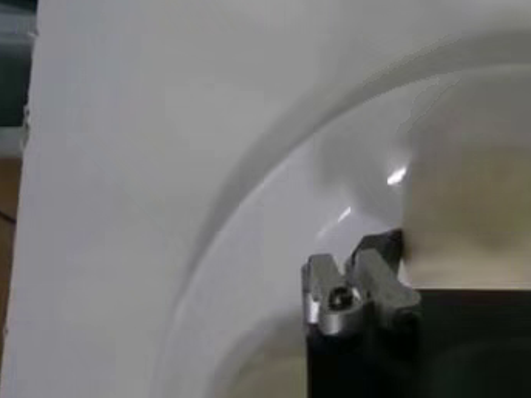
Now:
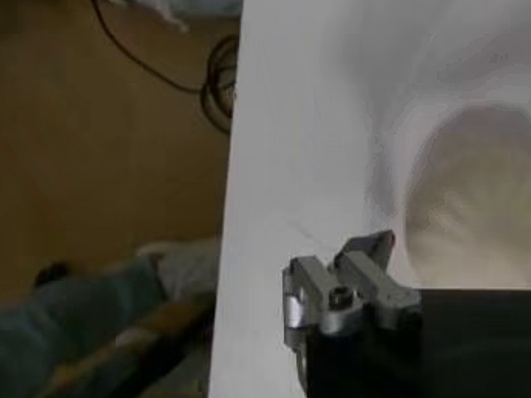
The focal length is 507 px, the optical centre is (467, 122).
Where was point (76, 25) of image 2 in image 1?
out of view
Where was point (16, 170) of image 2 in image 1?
out of view
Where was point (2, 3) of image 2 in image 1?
out of view
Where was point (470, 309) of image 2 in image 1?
on the gripper
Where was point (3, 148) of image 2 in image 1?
out of view
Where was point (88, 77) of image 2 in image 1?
out of view
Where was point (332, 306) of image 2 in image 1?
on the gripper
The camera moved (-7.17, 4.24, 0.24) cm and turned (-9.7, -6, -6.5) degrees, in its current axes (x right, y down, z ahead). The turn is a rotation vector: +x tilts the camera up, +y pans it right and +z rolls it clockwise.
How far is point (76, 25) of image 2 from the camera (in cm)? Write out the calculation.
Same point in image 1: out of view, so can't triangulate
Depth ≈ 94.7 cm
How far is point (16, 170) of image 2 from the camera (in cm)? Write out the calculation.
Same point in image 1: out of view, so can't triangulate
Depth ≈ 99.1 cm
